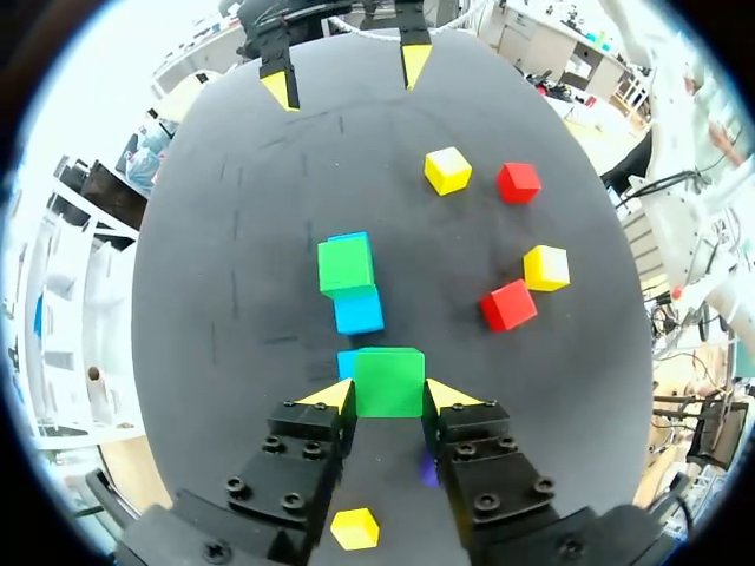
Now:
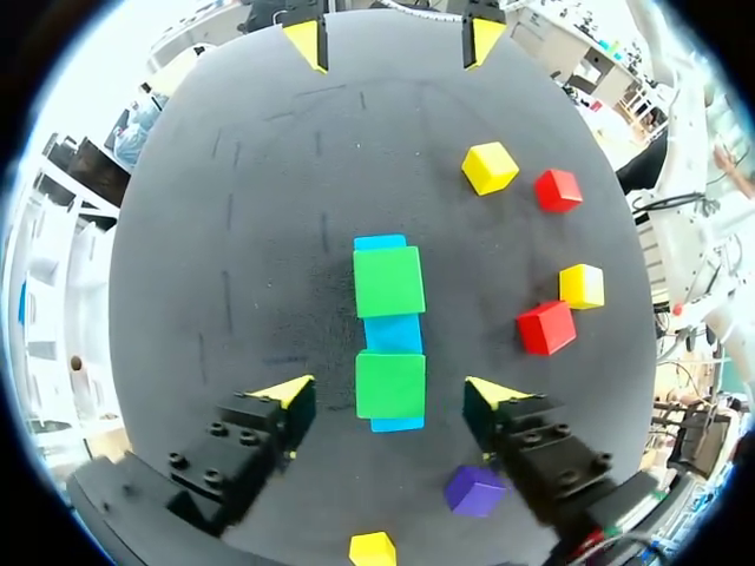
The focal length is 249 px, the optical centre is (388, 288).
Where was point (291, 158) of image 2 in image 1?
[284, 179]
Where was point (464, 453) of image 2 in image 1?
hidden
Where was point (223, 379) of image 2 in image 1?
[230, 360]
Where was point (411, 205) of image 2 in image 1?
[380, 210]
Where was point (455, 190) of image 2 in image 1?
[420, 193]
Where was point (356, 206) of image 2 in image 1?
[335, 215]
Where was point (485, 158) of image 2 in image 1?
[438, 162]
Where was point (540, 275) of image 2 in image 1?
[504, 261]
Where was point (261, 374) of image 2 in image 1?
[260, 354]
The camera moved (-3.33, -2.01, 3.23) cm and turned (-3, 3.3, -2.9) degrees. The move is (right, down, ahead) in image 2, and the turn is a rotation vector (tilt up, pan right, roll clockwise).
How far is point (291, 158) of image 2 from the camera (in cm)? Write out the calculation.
Match in image 1: (284, 179)
Lens distortion: too large to triangulate
Depth by eye ≈ 18.4 cm
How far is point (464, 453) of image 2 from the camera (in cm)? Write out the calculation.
Match in image 1: hidden, so can't triangulate
Depth by eye ≈ 15.1 cm
